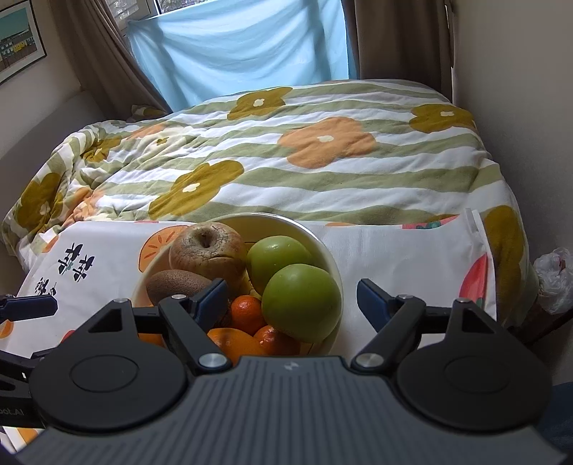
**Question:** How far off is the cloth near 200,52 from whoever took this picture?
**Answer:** 1289 mm.

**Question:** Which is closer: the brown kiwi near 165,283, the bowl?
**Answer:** The brown kiwi.

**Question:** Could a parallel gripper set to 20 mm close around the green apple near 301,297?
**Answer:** No.

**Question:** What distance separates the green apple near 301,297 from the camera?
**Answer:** 157 mm.

